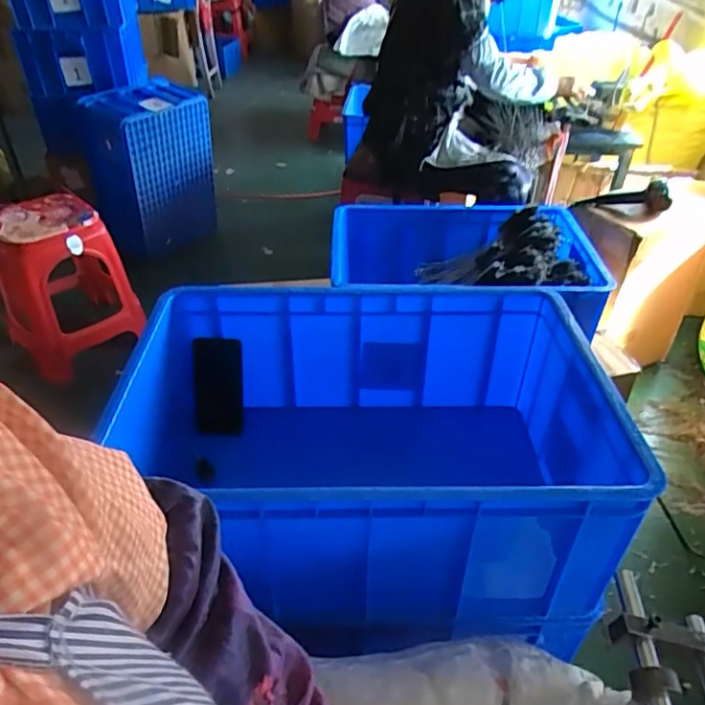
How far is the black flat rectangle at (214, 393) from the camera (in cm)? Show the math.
Endpoints: (216, 337), (219, 436)
Physical span ≈ 16.4 cm
Span in pixels = √((219 - 216)² + (436 - 337)²) = 99 px
Focal length ≈ 580 px
Distance = focal length · physical span / span in pixels = 580 · 16.4 / 99 = 96.1 cm
